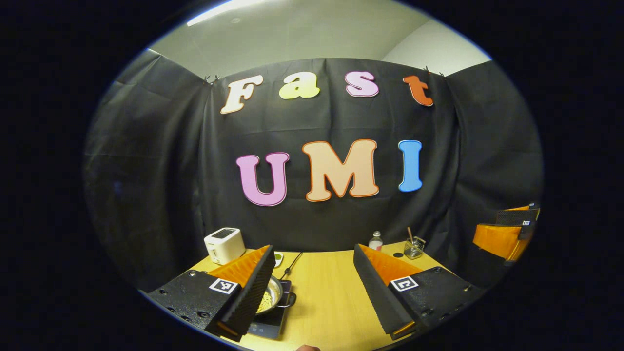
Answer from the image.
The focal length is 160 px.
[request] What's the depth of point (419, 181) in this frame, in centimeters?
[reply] 62.5 cm.
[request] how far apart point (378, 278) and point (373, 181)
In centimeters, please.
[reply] roughly 61.8 cm
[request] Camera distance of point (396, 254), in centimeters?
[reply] Around 58.0 cm.
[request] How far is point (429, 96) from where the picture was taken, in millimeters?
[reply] 554 mm or so.
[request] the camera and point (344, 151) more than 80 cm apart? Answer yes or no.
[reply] no
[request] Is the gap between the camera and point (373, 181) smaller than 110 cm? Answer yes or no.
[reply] yes
